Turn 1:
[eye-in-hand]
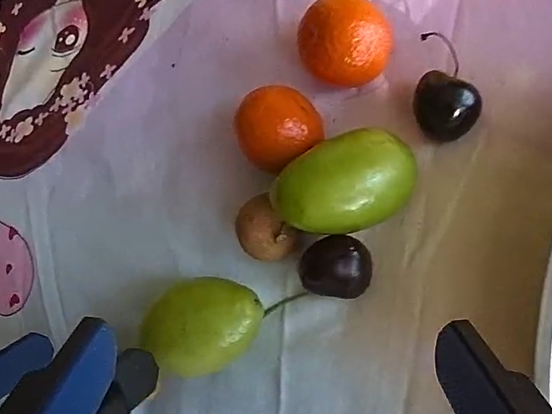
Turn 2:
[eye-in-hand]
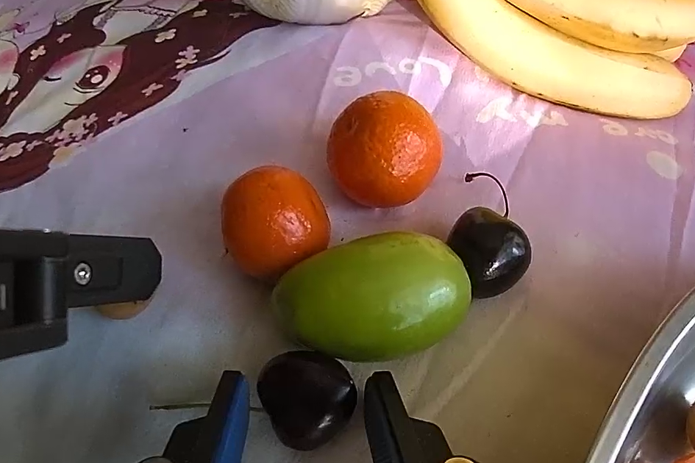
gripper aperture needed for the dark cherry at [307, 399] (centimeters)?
2.5 centimeters
